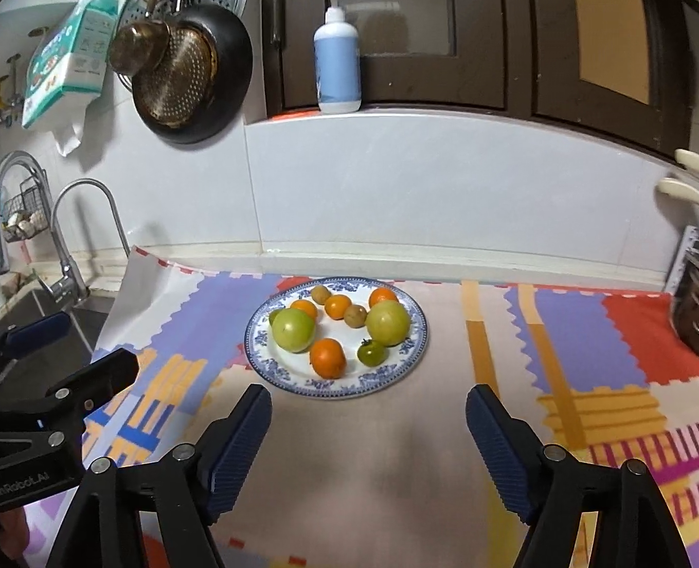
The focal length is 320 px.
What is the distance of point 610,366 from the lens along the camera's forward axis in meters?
0.286

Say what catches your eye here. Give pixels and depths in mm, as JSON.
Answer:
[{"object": "large green fruit", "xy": [291, 330], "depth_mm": 338}, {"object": "patterned mat", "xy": [595, 352], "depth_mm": 310}, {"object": "small green tomato", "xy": [372, 352], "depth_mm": 325}, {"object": "orange", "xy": [327, 358], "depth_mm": 304}]

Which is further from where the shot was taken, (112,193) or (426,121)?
(112,193)

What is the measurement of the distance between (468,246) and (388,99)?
249 millimetres

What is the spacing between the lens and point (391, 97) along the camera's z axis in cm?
40.5

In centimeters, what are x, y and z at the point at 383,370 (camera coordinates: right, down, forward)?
(3.5, 8.8, 31.5)

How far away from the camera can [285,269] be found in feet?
1.627

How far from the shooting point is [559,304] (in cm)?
39.0

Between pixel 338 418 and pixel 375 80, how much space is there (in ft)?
1.455

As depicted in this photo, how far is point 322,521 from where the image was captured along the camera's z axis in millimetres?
191

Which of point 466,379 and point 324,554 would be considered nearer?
point 324,554

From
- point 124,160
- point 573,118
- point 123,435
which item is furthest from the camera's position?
point 124,160

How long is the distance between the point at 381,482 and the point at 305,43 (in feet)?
1.831

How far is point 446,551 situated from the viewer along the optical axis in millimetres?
160

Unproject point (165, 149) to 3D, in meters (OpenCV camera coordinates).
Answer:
(-0.310, -0.228, 0.434)

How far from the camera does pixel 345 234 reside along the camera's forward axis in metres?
0.463

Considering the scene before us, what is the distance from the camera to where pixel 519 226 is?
0.399m

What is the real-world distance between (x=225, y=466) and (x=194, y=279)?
51.2 centimetres
